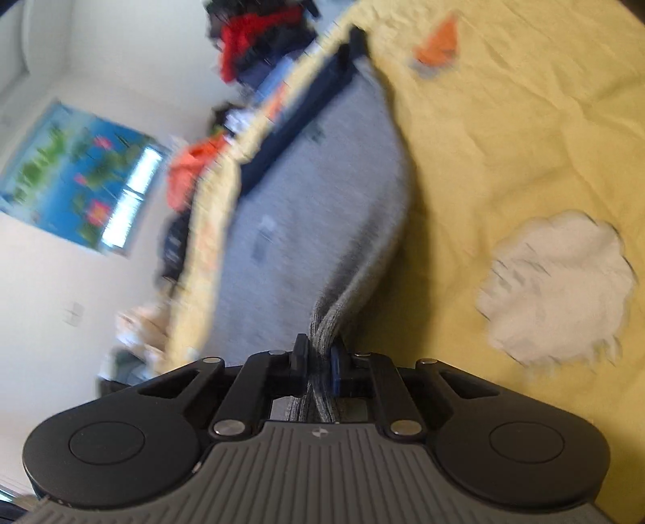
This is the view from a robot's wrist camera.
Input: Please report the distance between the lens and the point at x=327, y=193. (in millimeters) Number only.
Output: 273
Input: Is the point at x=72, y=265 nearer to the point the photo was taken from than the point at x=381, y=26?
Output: no
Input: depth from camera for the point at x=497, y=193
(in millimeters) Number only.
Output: 130
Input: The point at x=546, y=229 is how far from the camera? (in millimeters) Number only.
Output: 104
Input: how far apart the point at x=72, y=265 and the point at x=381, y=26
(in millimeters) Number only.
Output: 2441
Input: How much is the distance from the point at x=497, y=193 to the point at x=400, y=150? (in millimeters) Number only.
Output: 89
